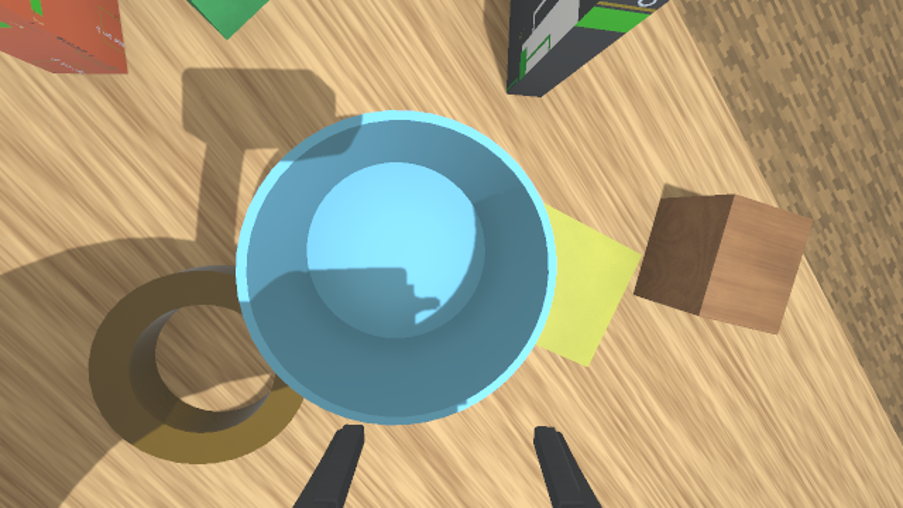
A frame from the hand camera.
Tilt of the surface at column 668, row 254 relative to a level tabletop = 90°
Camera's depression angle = 78°
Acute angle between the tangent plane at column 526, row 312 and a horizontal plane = 90°
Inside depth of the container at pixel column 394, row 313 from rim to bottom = 9.1 cm
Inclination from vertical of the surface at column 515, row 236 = 2°
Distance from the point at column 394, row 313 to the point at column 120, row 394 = 15.5 cm
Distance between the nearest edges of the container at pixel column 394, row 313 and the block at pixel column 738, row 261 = 11.5 cm
